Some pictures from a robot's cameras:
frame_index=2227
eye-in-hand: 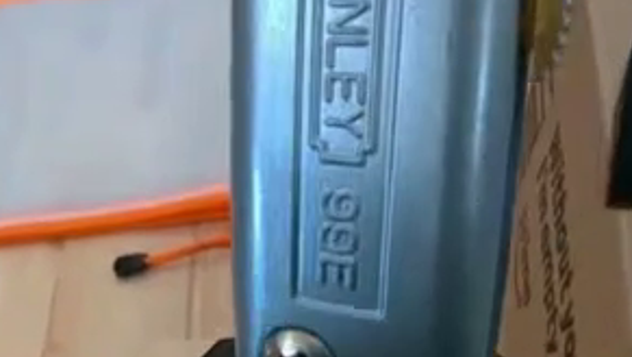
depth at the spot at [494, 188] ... 7.3 centimeters
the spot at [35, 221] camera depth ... 40.1 centimeters
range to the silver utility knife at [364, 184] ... 7.3 centimeters
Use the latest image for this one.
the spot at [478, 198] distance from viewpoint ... 7.2 centimeters
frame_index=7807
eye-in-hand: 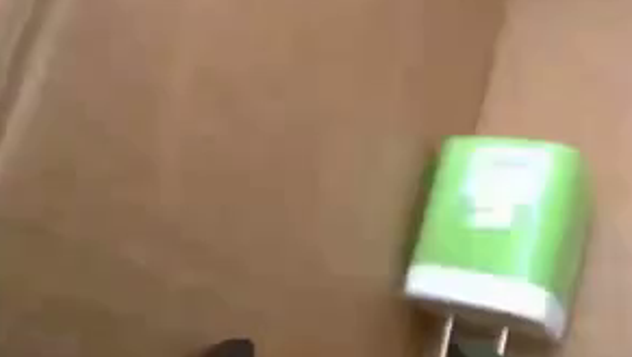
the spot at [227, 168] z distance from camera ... 11.0 centimeters
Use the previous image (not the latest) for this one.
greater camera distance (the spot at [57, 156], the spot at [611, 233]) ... the spot at [57, 156]
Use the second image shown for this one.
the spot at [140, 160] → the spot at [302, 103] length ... 4.0 centimeters
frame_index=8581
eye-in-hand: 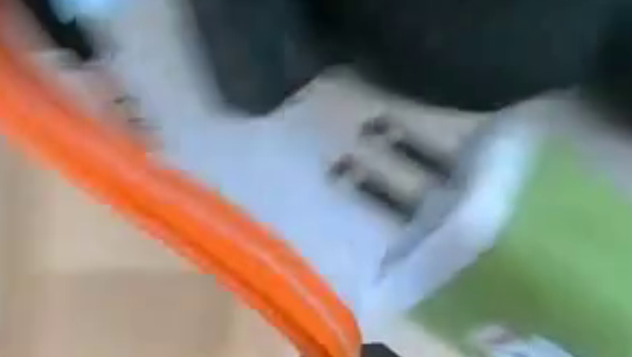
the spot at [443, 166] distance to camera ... 18.3 centimeters
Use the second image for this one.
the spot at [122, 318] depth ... 9.2 centimeters
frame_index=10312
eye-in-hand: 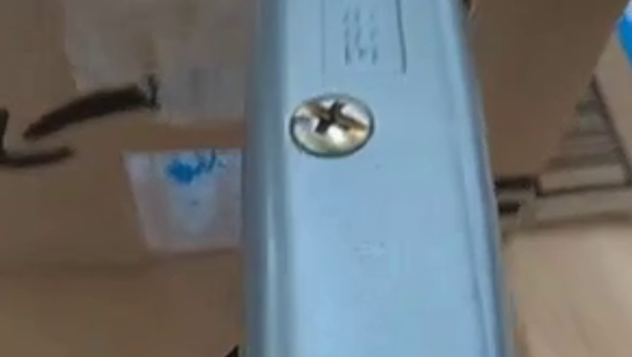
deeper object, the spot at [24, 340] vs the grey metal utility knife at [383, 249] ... the spot at [24, 340]
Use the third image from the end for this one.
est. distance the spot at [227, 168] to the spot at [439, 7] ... 8.7 centimeters
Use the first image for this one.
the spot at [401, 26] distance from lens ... 7.0 centimeters
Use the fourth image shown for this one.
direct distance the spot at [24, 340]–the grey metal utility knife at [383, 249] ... 20.3 centimeters
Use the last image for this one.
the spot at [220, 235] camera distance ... 24.9 centimeters
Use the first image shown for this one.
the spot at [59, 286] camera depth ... 38.0 centimeters
